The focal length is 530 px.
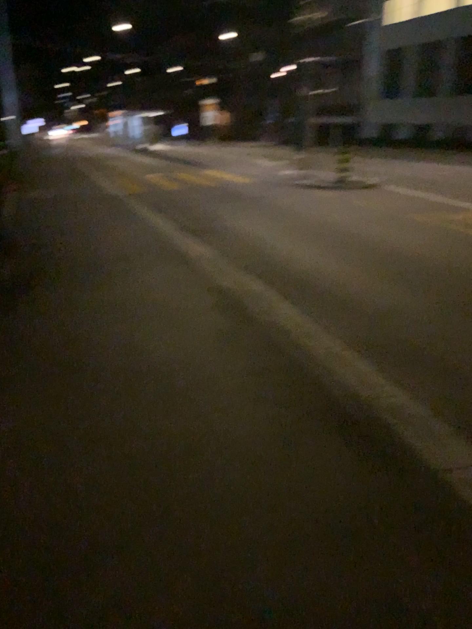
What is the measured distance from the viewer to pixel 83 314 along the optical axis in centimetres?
443

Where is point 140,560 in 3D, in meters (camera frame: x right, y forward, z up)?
(-0.34, 1.92, -0.92)

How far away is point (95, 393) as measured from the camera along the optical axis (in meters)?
3.13

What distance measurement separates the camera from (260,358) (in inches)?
147

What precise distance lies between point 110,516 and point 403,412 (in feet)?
5.90

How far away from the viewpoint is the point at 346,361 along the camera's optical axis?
3.84 meters

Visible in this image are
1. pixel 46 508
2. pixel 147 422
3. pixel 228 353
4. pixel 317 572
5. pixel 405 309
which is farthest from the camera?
pixel 405 309

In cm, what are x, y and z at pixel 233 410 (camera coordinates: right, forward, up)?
(-1, 301, -59)

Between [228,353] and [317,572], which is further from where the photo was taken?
[228,353]

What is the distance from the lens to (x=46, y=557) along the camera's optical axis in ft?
6.29

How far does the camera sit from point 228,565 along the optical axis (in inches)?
75.2

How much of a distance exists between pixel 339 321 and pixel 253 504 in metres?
2.62

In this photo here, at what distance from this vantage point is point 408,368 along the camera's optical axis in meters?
3.83

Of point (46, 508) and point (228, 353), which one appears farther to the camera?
point (228, 353)

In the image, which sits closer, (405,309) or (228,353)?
(228,353)

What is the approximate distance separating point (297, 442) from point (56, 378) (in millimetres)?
1575

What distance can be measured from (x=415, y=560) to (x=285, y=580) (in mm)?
509

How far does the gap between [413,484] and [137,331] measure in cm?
240

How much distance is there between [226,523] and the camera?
212cm

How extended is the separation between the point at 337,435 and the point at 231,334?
1589mm

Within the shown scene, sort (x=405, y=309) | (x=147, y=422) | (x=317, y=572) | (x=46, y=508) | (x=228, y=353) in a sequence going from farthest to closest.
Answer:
(x=405, y=309), (x=228, y=353), (x=147, y=422), (x=46, y=508), (x=317, y=572)

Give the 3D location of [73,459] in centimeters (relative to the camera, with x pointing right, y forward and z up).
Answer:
(-76, 249, -72)

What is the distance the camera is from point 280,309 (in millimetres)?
4852
